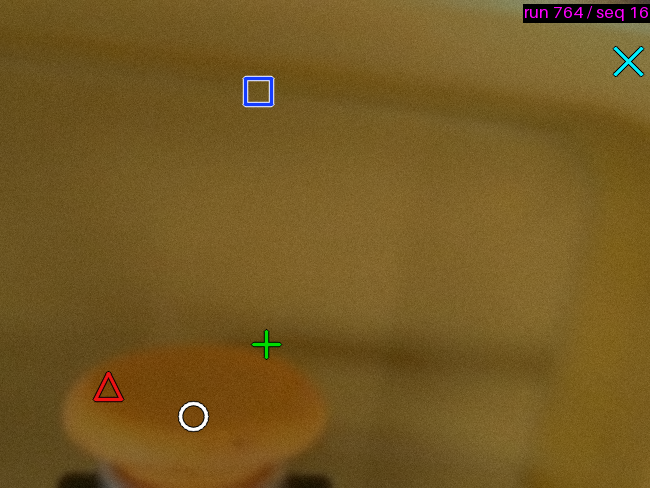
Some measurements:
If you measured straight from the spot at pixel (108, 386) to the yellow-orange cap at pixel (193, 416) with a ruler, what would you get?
16 millimetres
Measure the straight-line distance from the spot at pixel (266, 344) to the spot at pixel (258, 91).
46 millimetres
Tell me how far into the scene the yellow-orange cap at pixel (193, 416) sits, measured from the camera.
139 millimetres
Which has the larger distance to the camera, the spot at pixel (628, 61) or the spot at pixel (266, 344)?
the spot at pixel (266, 344)
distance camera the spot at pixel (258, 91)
160 millimetres
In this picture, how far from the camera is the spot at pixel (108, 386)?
146 millimetres
